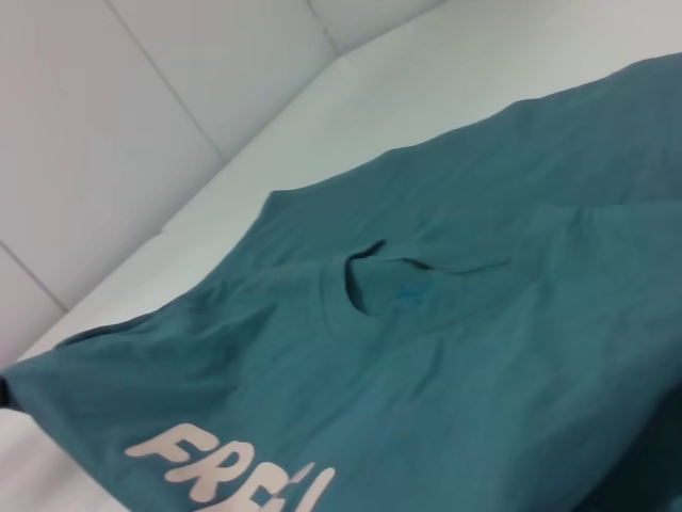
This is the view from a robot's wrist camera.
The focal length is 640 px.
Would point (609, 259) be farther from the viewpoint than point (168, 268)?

no

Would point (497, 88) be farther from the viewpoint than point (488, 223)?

yes

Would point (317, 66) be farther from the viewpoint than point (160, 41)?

yes

